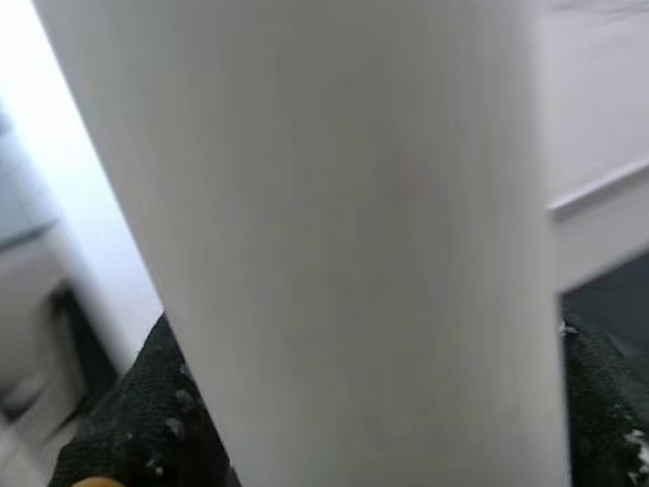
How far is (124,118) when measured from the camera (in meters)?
0.047

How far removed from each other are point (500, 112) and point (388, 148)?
0.011 metres

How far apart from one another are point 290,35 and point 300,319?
2.5 centimetres

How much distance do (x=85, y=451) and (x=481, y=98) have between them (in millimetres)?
54

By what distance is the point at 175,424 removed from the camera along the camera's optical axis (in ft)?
0.195

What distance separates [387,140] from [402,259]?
0.011 meters

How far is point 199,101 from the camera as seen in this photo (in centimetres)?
4.3

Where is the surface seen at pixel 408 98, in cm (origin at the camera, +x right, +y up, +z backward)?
(0.7, 1.2, -4.3)

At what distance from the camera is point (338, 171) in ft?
0.145

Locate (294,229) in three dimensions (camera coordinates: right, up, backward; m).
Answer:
(-0.003, 0.001, -0.046)

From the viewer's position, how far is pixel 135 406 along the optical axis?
0.197ft

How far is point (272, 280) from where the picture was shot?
4.9 cm

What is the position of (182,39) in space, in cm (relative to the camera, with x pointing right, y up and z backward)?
(-1.1, 1.6, -4.1)

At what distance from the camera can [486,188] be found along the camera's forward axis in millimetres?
48

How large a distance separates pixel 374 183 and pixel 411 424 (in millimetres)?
25

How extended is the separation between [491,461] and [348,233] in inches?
1.17

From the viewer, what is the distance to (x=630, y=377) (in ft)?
0.228

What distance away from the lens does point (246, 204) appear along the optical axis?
4.6cm
